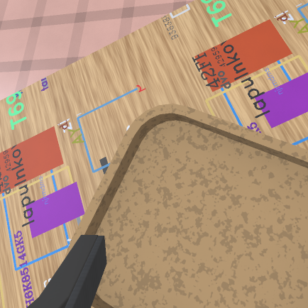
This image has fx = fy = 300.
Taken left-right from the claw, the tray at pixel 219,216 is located 1.4 centimetres right.
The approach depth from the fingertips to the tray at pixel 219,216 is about 7.6 centimetres.
